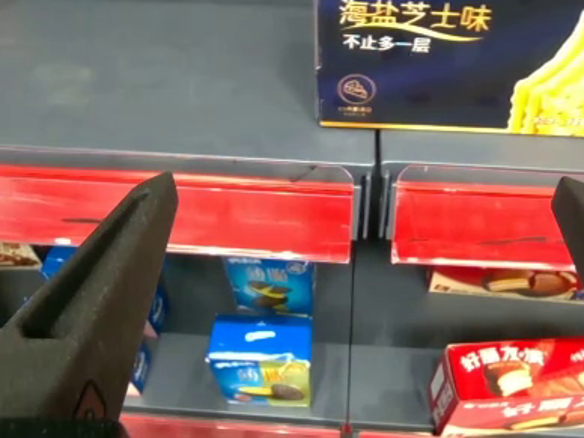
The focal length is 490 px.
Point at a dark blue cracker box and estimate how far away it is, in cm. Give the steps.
Pixel: (261, 346)
Opposite edges: (206, 361), (310, 361)
Size in pixels = 310 - 206 = 104 px
True size ≈ 10.2 cm
Depth = focal length · true size / size in pixels = 490 · 10.2 / 104 = 48.1 cm
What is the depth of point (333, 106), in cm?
23.3
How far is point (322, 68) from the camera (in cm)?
21.7
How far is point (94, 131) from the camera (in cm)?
24.3
